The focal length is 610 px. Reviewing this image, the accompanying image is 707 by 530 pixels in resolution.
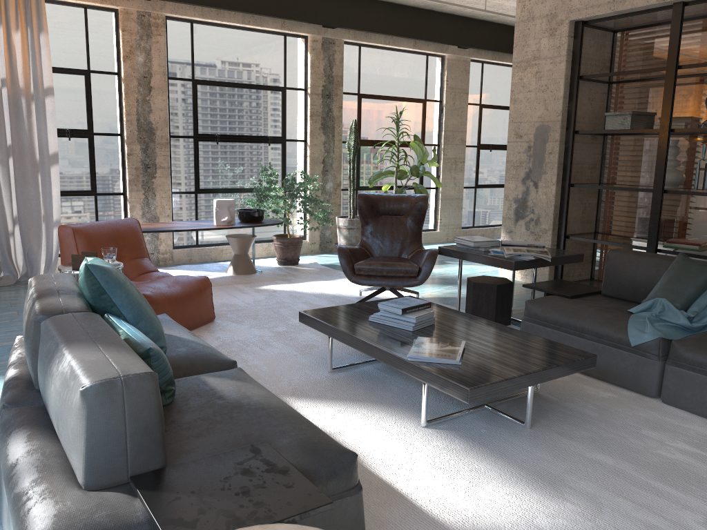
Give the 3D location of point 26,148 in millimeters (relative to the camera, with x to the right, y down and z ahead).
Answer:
(-3079, -1102, 5766)

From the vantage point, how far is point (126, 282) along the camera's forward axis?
8.78ft

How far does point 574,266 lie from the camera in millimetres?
6395

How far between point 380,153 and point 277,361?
5161mm

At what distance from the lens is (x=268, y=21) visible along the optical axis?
7096mm

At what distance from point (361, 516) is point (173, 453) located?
2.09 ft

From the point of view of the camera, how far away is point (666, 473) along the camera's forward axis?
257 cm

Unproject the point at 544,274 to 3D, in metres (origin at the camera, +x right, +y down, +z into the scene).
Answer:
(1.94, 0.09, 6.23)

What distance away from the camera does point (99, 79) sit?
20.7 ft

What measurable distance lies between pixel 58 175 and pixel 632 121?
5.41 metres

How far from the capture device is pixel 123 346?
6.38 ft

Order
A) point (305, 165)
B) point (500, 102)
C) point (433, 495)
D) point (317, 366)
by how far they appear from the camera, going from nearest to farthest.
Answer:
1. point (433, 495)
2. point (317, 366)
3. point (305, 165)
4. point (500, 102)

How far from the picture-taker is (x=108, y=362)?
1.77 m

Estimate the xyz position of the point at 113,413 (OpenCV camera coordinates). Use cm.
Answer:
(-65, 40, 167)

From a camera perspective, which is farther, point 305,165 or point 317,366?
point 305,165

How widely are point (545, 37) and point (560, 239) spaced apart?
1.99 metres

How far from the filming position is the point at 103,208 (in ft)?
21.4

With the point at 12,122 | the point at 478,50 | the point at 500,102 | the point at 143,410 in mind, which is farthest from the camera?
the point at 500,102

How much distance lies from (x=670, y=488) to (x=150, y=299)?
3.15 metres

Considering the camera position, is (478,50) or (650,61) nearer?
(650,61)

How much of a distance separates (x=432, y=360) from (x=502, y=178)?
743 centimetres

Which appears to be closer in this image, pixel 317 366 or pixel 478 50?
pixel 317 366

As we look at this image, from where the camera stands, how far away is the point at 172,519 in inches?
60.1
